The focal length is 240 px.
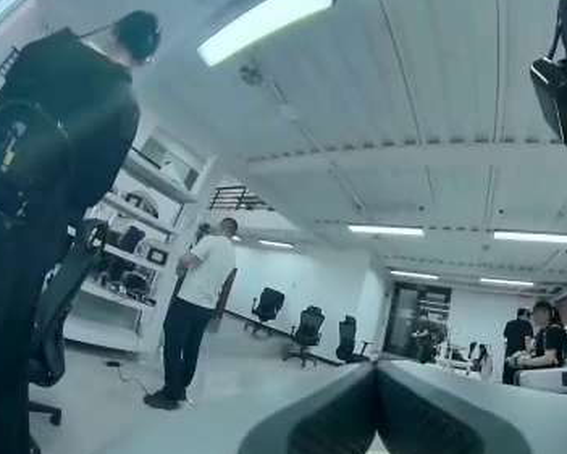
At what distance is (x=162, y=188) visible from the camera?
281.7cm

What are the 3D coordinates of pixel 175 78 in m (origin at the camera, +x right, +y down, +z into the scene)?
(-1.281, -1.606, 2.573)

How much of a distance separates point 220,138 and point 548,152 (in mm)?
3822

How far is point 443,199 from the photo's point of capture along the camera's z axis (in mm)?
2722

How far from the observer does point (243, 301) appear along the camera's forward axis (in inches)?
242.63

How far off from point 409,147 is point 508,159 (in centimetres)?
97.0

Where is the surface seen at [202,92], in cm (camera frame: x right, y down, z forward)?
(-96.4, -146.6, 266.0)

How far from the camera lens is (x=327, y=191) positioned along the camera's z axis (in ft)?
12.170

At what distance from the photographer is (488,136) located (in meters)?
1.580

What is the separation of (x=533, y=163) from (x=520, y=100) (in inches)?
24.57

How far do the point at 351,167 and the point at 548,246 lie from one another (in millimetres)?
3568

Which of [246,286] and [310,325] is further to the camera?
[246,286]

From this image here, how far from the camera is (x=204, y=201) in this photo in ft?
10.949

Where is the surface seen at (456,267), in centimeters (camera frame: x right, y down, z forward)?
(354.0, 85.4, 415.8)

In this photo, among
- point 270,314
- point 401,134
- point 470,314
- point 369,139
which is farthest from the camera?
point 270,314

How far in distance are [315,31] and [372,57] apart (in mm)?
460

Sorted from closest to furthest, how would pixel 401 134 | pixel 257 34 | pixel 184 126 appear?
pixel 257 34, pixel 401 134, pixel 184 126

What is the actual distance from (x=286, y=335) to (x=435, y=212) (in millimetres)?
4042

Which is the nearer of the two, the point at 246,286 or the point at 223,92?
the point at 223,92

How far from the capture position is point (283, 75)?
6.735 ft

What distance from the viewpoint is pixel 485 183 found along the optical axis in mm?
2086

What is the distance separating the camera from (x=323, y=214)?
4573 mm

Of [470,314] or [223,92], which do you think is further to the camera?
[470,314]
